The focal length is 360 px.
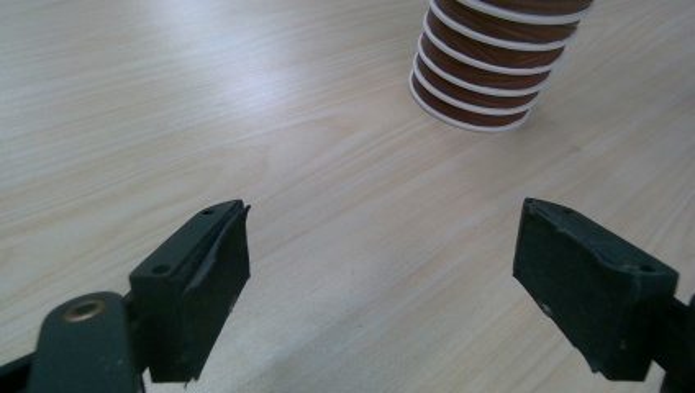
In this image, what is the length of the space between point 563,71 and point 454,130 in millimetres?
135

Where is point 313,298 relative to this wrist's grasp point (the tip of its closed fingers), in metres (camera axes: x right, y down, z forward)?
(-0.025, 0.038, 0.044)

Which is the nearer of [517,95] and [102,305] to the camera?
[102,305]

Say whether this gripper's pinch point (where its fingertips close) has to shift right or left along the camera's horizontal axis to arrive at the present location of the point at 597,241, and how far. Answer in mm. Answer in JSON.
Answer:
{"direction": "right", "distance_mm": 42}

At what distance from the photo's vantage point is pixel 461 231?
0.608 feet

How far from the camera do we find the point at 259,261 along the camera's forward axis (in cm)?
16.6

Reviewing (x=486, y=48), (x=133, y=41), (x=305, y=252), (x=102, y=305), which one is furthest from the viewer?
(x=133, y=41)

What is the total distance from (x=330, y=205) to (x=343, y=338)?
6.8cm

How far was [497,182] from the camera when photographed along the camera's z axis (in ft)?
0.684

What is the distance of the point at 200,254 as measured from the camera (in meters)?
0.073

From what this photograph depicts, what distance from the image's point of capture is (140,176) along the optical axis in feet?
0.624

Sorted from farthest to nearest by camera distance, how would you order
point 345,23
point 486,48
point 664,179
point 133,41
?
point 345,23
point 133,41
point 664,179
point 486,48

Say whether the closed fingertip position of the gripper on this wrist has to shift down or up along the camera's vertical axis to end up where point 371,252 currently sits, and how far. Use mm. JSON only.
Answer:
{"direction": "down", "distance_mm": 20}

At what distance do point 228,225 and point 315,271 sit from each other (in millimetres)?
86

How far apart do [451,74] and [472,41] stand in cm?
2.2

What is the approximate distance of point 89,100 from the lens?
8.77 inches

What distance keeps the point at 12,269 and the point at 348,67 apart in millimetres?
226

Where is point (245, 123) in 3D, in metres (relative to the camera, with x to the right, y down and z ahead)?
(-0.064, -0.046, 0.221)

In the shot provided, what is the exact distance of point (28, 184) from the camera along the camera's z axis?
182mm

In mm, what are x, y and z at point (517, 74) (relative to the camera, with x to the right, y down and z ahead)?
(96, -70, 201)

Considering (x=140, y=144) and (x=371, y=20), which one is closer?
(x=140, y=144)

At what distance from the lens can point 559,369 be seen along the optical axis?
5.79 inches

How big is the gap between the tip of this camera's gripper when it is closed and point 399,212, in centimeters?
7.8

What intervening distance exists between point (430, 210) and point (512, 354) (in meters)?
0.077

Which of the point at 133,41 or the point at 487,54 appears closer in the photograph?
the point at 487,54

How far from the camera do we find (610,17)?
14.35 inches

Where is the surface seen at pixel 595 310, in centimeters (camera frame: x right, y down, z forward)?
(5.0, 2.3, 7.0)
